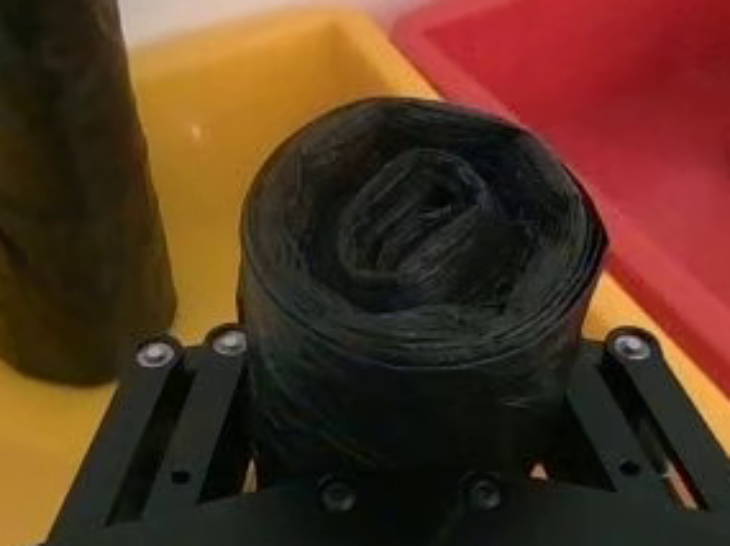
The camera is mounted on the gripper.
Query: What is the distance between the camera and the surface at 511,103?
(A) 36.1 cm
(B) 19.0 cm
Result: A
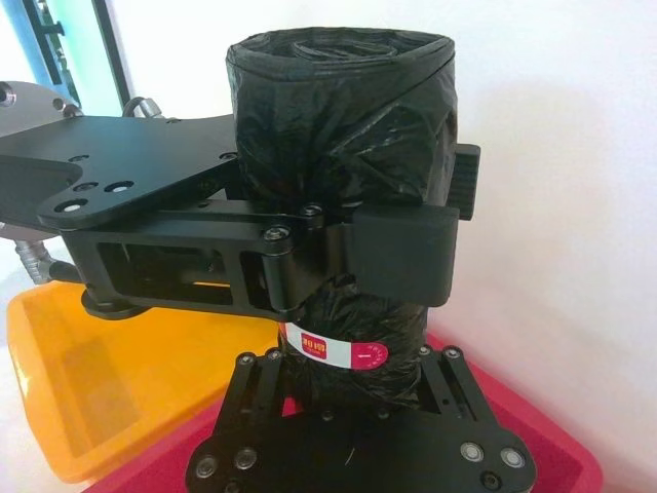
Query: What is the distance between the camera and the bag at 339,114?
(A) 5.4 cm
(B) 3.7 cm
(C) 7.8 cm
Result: C
